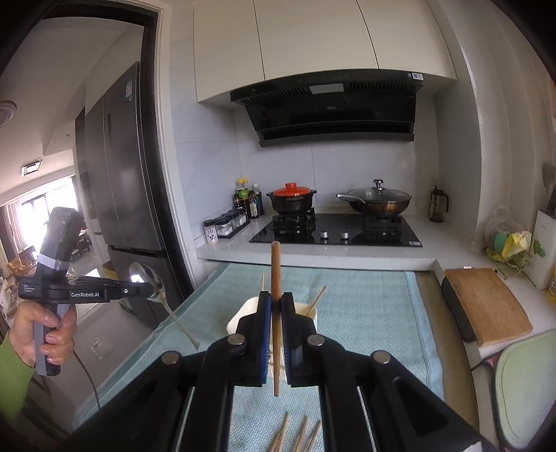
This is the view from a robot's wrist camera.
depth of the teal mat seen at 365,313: 54.4 centimeters
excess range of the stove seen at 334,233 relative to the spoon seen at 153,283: 71.6 centimeters
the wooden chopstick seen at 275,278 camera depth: 12.5 centimeters
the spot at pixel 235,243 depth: 98.8 centimeters
